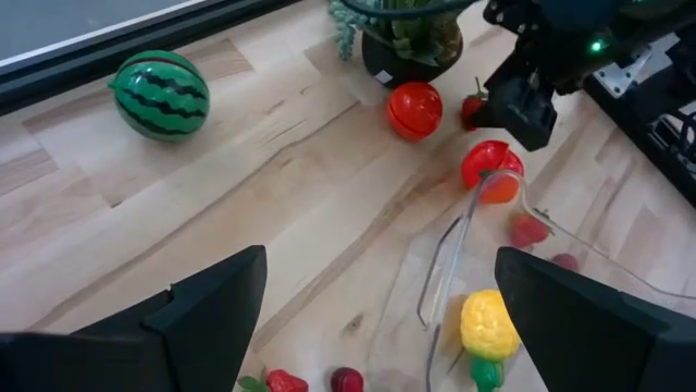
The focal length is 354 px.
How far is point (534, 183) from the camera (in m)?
0.40
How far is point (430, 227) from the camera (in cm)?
33.3
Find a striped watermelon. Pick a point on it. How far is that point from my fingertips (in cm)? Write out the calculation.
Where the fingertips would meet: pixel (383, 261), depth ≈ 11.0 cm
Striped watermelon: pixel (161, 96), depth ≈ 23.1 cm
Forward = object depth − fingertip depth = 23.1 − 11.0 = 12.1 cm
Right of the fingertips ≈ -13.5 cm
Down from the fingertips ≈ -8.7 cm
Total distance = √(forward² + right² + down²) = √(12.1² + (-13.5)² + (-8.7)²) = 20.1 cm
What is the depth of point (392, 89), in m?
0.38
